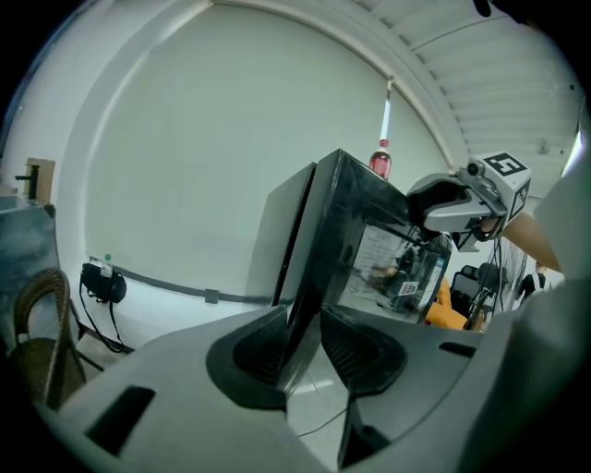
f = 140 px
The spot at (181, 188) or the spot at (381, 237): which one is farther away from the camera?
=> spot at (181, 188)
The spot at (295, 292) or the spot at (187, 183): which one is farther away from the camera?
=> spot at (187, 183)
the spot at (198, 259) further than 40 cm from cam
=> Yes
